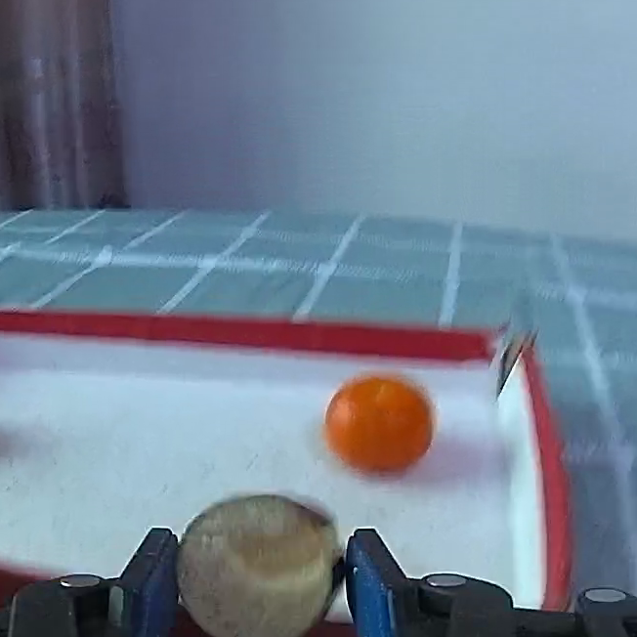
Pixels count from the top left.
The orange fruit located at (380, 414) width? ~1.8 in
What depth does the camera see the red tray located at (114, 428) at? ~13.5 in
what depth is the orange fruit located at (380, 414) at ~11.5 in
